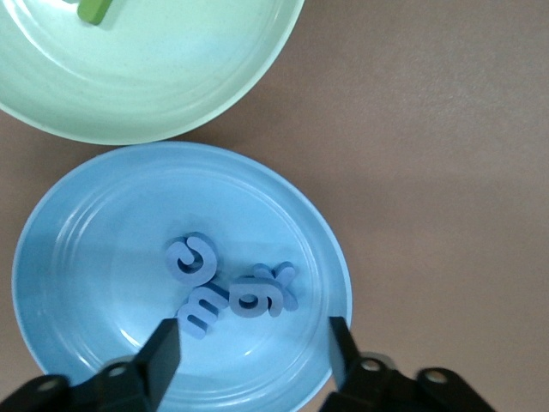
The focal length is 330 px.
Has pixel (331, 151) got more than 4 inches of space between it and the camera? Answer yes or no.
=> Yes.
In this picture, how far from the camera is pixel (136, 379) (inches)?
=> About 4.1 inches.
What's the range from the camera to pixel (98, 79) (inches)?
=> About 7.2 inches.
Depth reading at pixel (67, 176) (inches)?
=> About 6.7 inches.
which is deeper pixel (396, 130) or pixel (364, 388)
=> Pixel (396, 130).
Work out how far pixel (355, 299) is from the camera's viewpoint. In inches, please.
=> About 8.7 inches.
